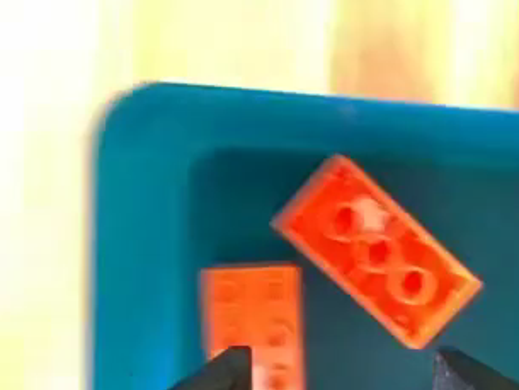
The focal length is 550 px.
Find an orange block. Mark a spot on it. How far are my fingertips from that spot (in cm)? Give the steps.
Where the fingertips would meet: pixel (350, 375), depth ≈ 11.0 cm
Orange block: pixel (342, 222), depth ≈ 18.4 cm
Ahead = object depth - fingertip depth = 18.4 - 11.0 = 7.4 cm
Right of the fingertips ≈ 0.4 cm
Down from the fingertips ≈ -3.8 cm
Straight-line distance = √(ahead² + right² + down²) = √(7.4² + 0.4² + (-3.8)²) = 8.3 cm
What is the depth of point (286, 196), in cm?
20.3
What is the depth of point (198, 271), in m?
0.208
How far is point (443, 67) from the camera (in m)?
0.194
